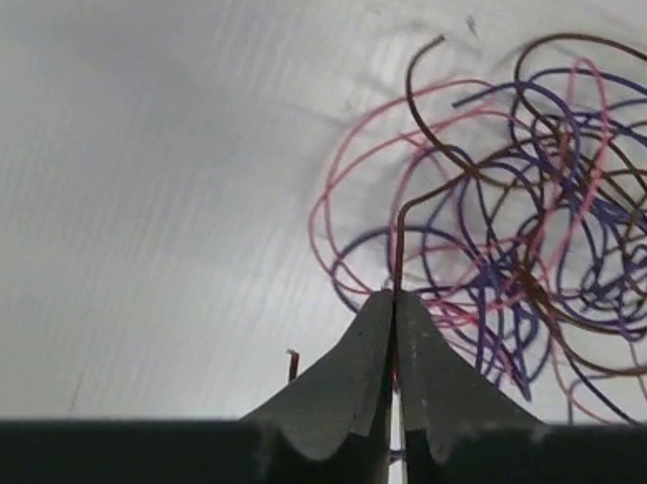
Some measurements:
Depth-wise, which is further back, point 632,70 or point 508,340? Point 508,340.
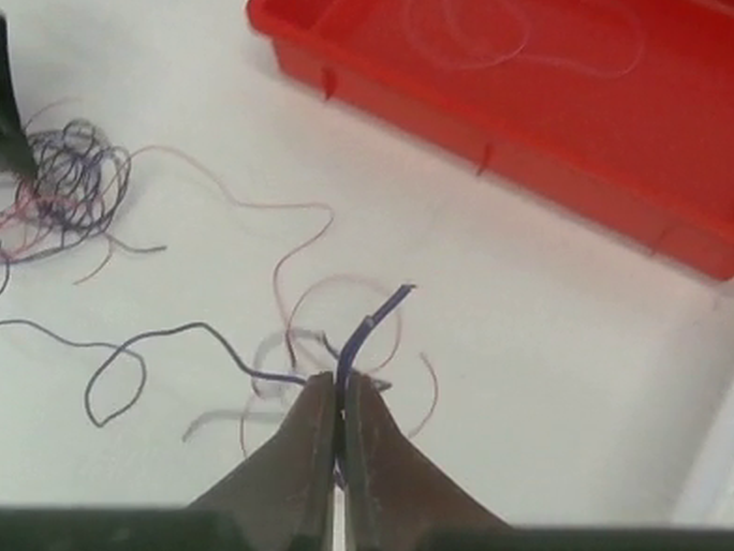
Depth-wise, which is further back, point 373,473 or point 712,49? Point 712,49.
